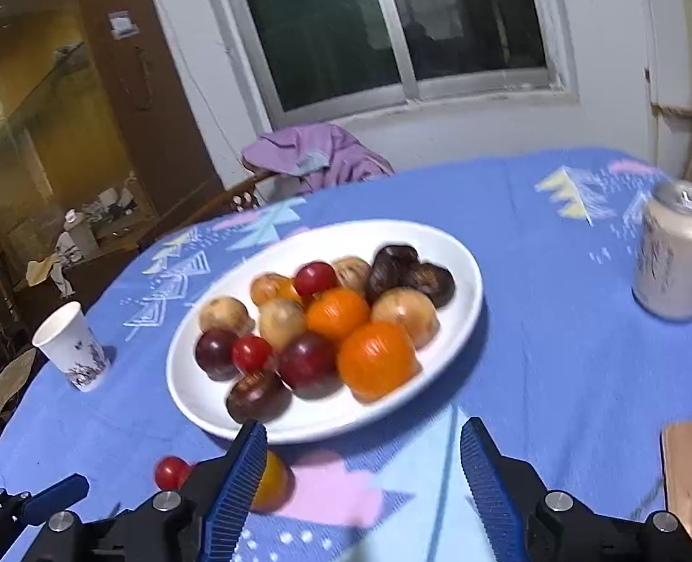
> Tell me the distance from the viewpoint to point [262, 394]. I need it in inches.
9.1 in
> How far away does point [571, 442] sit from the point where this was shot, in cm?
17.2 cm
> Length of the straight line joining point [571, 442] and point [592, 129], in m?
1.314 m
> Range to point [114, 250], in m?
1.080 m
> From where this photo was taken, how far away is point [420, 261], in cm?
33.5 cm
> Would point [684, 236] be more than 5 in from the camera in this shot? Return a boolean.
true
